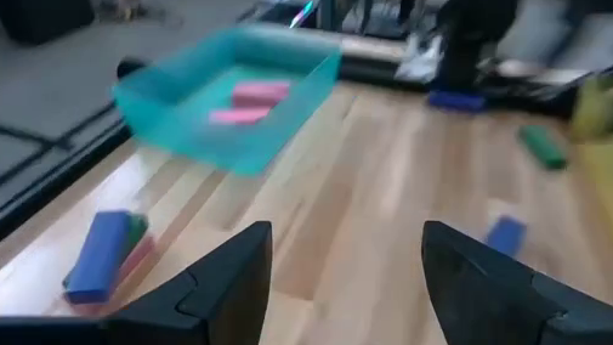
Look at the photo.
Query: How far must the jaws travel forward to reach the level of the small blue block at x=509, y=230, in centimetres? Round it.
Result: About 21 cm.
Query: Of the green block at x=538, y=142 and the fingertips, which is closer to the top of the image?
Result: The green block at x=538, y=142.
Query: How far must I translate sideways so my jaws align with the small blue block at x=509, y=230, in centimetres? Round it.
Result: 16 cm right.
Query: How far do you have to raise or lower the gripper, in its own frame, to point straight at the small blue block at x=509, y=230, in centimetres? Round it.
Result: 11 cm down.
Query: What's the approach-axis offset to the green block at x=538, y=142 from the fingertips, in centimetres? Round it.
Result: About 35 cm.
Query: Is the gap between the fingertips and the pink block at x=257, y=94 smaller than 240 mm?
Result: No.
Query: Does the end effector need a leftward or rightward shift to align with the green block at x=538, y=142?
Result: Right.
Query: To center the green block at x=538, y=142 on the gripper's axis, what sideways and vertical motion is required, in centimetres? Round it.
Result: 25 cm right, then 7 cm down.
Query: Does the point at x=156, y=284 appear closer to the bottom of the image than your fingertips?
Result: Yes.
